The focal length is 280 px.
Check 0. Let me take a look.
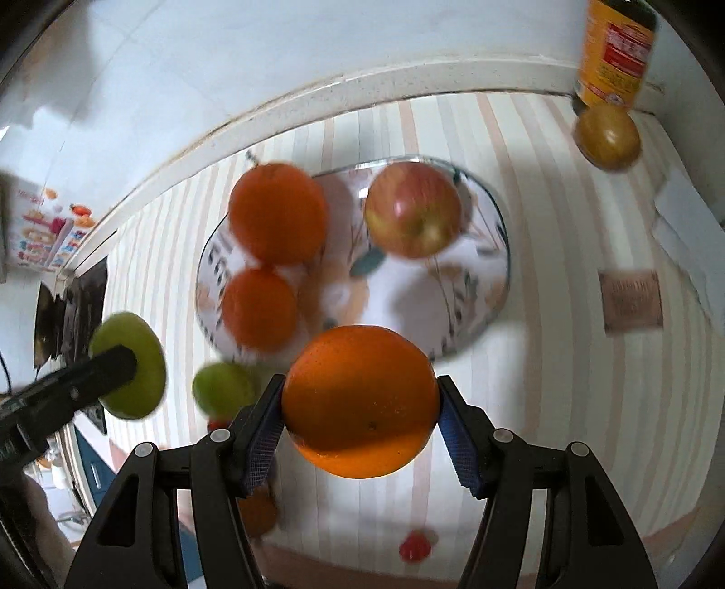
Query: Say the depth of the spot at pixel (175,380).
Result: Approximately 11.0 inches
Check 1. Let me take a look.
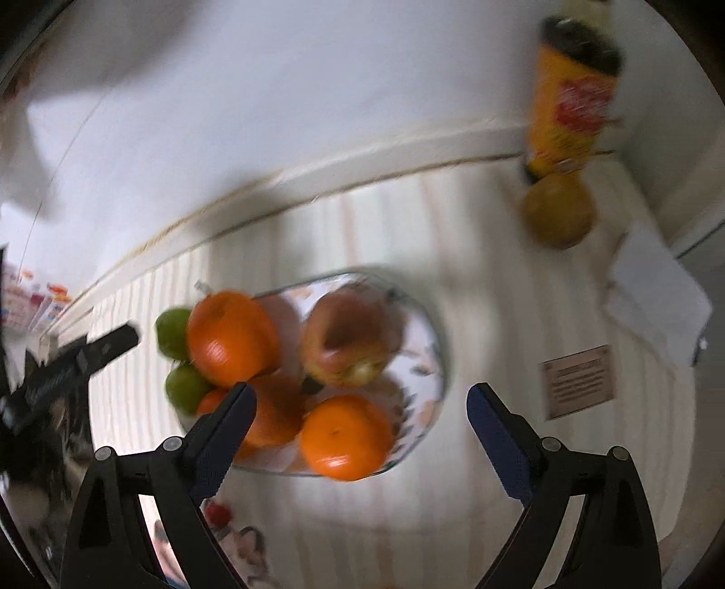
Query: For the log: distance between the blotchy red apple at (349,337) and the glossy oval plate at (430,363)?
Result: Approximately 2.6 inches
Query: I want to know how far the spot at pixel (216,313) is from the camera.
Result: Approximately 7.7 inches
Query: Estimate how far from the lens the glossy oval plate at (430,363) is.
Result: Approximately 7.9 inches
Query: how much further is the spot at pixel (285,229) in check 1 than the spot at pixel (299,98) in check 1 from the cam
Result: Approximately 4.5 inches
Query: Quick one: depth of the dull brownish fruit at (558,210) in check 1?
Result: Approximately 6.7 inches
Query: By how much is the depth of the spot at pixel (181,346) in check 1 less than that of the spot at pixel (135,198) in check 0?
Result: 5.0 inches
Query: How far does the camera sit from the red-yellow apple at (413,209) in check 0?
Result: Approximately 5.8 inches
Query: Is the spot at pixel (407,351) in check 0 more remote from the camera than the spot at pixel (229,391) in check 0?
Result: No
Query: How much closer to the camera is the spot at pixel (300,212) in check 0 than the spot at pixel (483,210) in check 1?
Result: 2.7 inches
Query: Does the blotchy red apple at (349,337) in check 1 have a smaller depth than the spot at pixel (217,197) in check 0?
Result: Yes
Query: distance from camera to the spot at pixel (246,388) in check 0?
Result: Approximately 8.1 inches
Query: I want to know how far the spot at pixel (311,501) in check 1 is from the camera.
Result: Approximately 8.7 inches
